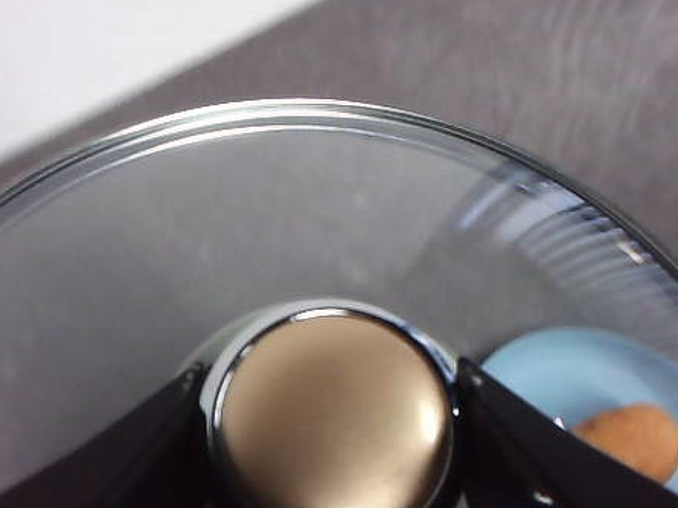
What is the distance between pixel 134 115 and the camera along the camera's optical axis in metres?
0.739

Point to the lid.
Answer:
[290,211]

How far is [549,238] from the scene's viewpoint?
23.1 centimetres

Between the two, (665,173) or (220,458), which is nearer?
(220,458)

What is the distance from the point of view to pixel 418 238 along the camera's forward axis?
483 millimetres

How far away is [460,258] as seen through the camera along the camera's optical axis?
60.0 centimetres

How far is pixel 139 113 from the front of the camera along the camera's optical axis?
740 millimetres

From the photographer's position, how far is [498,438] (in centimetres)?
10.1

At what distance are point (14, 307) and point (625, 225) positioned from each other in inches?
17.40

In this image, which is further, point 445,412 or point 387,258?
point 387,258

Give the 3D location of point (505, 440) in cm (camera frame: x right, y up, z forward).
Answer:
(2.4, -2.6, 9.9)

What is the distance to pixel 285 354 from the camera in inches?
4.23

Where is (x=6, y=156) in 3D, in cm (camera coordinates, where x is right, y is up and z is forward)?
(-33.4, 9.8, 69.5)

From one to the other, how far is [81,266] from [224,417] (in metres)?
0.403

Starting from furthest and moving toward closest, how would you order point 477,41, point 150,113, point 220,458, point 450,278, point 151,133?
point 477,41 → point 150,113 → point 450,278 → point 151,133 → point 220,458

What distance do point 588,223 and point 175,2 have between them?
62.3 cm

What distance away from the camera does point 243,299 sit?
48.2 centimetres

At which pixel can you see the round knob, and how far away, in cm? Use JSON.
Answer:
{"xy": [332, 430], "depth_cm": 10.2}

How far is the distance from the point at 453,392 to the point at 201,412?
4.2cm
